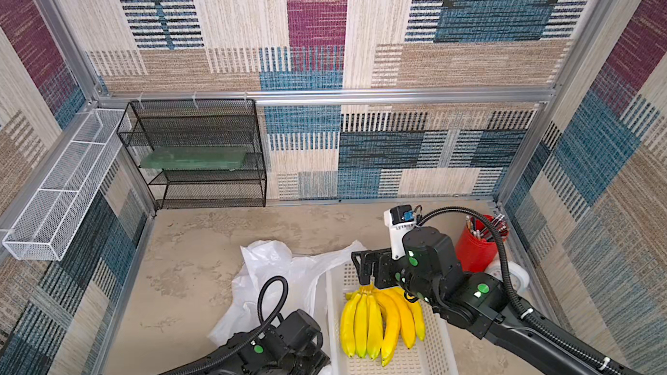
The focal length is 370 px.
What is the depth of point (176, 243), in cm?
113.5
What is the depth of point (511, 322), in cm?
48.0
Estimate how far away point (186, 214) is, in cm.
121.6
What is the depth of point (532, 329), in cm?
47.1
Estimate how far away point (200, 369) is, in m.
0.521
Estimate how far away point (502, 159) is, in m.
1.157
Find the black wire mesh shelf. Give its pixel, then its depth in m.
(192, 158), 0.958 m
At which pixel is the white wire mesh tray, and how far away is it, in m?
(74, 192), 0.722 m
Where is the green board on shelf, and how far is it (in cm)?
(160, 158), 100.9 cm
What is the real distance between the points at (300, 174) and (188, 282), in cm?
48.3
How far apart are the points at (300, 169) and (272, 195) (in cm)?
14.5
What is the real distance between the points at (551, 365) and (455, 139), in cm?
79.7
